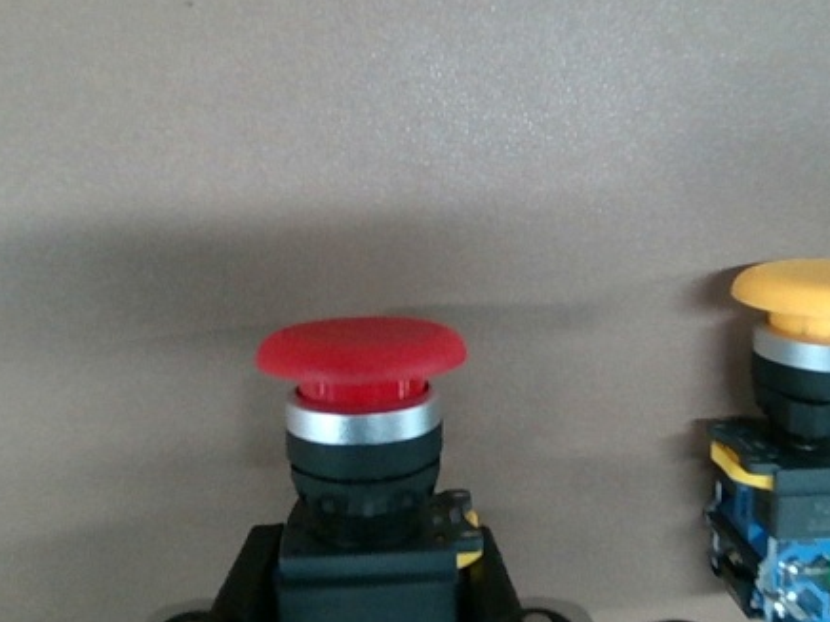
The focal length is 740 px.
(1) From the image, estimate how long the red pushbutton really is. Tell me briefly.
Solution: Probably 3 cm.
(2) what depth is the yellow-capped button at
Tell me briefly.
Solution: 14 cm.
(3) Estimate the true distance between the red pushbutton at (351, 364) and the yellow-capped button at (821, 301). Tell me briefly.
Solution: About 9 cm, straight-line.
